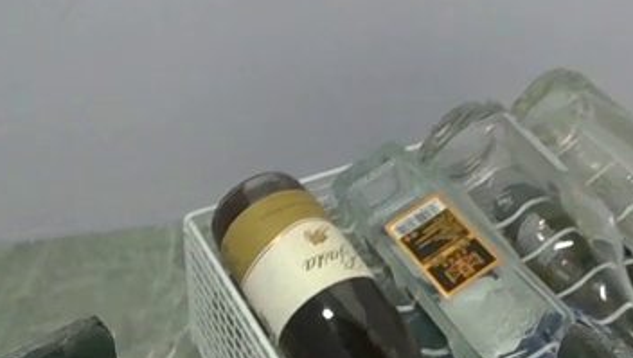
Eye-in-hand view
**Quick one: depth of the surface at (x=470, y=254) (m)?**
The depth is 0.493 m.

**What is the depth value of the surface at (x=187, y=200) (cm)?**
73.6 cm.

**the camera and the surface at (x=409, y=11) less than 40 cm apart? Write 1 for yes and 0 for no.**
0

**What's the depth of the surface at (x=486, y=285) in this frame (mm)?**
Roughly 479 mm.

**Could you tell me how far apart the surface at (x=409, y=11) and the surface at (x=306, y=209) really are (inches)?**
I get 9.8 in.

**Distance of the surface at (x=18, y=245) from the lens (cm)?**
About 70.6 cm.

